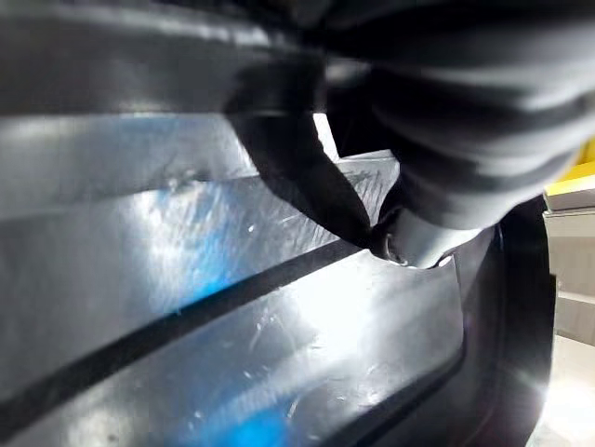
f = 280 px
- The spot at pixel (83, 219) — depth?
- ~7.7 cm.
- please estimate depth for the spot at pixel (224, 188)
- ~9.2 cm.
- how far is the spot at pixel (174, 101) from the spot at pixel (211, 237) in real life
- ~4.0 cm.
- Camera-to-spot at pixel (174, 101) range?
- ~7.6 cm.
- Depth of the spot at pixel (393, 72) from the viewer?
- ~5.9 cm.
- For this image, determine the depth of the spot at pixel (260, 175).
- ~9.7 cm.
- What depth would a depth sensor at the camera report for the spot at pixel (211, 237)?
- ~9.2 cm.
